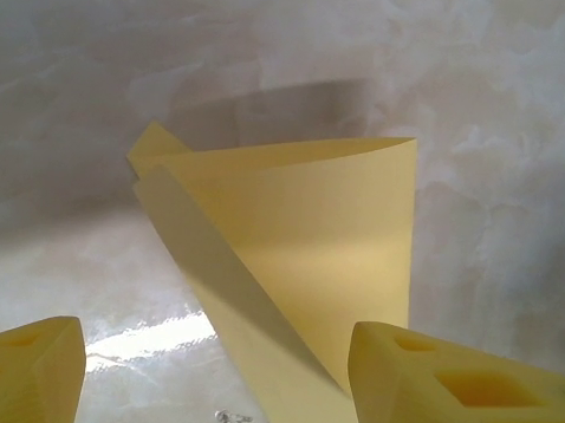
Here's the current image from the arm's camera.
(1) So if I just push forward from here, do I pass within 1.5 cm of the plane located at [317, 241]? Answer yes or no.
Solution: no
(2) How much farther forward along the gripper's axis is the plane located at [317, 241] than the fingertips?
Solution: 0.032 m more.
